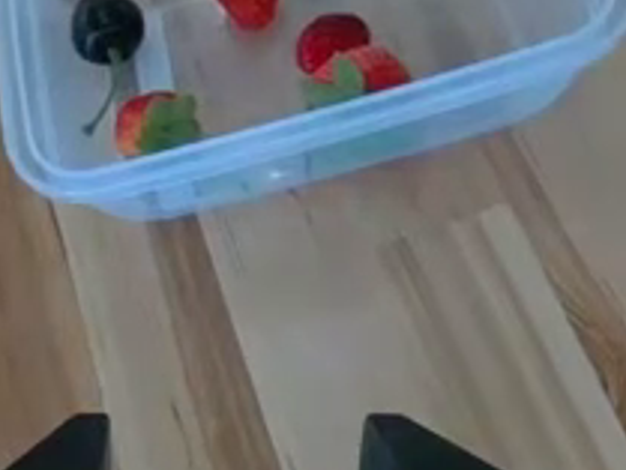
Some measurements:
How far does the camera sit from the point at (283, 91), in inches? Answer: 12 inches
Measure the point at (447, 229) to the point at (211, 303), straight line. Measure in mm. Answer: 72 millimetres
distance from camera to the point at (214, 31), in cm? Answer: 33 centimetres
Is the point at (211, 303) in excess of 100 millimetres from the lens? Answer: yes
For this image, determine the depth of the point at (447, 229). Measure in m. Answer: 0.29 metres
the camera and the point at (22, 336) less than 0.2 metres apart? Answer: no
